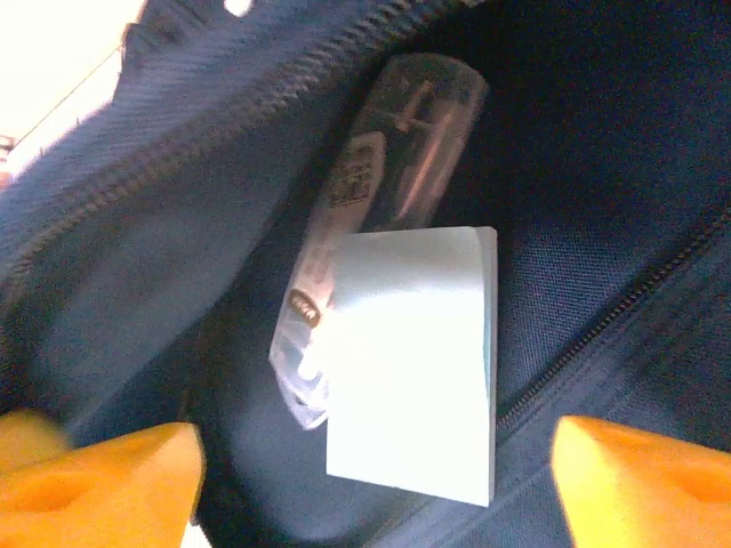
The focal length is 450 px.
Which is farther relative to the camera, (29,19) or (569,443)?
(29,19)

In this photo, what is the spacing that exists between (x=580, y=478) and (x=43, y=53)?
2.006ft

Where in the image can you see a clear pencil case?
(383, 183)

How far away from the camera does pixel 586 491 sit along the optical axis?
0.265 feet

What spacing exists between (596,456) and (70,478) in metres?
0.087

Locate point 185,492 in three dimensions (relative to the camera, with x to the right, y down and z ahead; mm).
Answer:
(-35, 42, 88)

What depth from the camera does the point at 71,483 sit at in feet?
0.234

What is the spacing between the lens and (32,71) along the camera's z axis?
0.501 metres

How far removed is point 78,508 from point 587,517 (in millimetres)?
83

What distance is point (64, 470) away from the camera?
2.80 inches

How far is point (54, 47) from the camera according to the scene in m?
0.465

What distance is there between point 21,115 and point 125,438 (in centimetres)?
68.4

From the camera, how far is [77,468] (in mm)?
72

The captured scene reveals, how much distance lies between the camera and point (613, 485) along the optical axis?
0.236 ft

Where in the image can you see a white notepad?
[411, 354]

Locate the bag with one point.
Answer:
(594, 171)

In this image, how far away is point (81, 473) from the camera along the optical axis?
71 millimetres

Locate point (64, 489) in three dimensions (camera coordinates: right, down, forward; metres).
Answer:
(-0.048, 0.034, 0.072)

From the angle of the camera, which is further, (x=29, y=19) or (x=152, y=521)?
(x=29, y=19)
